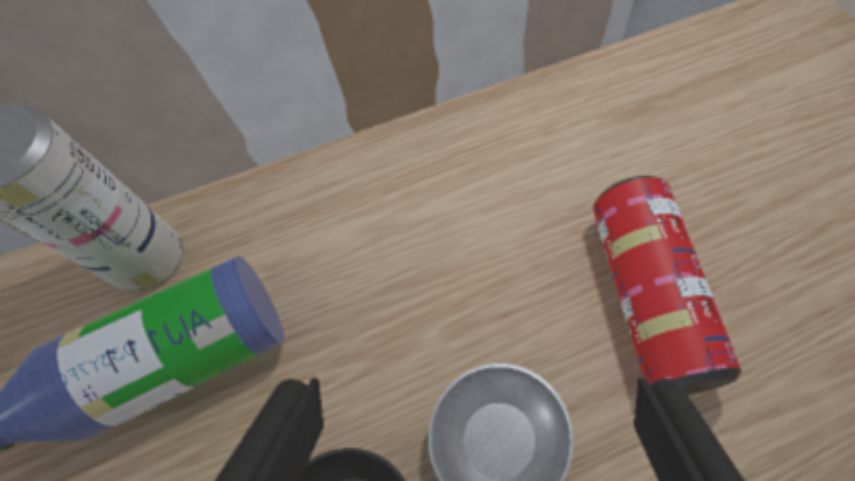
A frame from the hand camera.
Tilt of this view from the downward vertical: 28°
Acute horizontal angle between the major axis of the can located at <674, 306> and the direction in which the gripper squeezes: 81°
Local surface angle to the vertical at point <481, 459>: 88°
